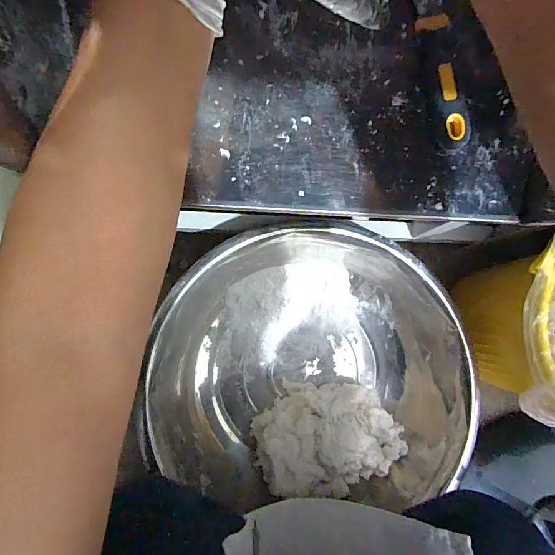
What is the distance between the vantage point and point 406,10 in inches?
12.58

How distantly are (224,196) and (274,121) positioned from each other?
78 millimetres

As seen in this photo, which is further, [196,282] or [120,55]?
[196,282]

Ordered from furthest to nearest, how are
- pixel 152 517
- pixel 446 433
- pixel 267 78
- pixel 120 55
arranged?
pixel 446 433 > pixel 152 517 > pixel 267 78 > pixel 120 55

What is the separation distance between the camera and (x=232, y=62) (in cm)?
31.1

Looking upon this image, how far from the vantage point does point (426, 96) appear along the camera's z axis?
0.326m

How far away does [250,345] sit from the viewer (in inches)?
24.81

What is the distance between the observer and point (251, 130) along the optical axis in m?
0.318

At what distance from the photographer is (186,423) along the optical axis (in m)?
0.533

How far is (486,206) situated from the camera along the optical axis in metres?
0.345

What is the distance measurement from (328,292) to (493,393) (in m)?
0.361

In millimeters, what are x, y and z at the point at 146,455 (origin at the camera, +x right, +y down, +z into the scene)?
(-164, 224, 463)

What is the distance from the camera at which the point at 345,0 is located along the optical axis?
209mm

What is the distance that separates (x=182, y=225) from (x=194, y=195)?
0.819 feet

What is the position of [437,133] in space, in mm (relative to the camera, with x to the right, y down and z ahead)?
(142, -128, 328)

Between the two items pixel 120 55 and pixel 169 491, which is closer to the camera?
pixel 120 55

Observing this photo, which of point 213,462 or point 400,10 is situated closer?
point 400,10

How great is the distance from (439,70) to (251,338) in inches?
18.14

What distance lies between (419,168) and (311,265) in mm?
314

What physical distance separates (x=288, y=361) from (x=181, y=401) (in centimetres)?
19.3

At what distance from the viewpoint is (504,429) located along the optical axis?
26.01 inches

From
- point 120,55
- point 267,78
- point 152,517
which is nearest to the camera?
point 120,55

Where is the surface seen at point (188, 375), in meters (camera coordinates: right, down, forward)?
(-0.133, 0.147, 0.550)
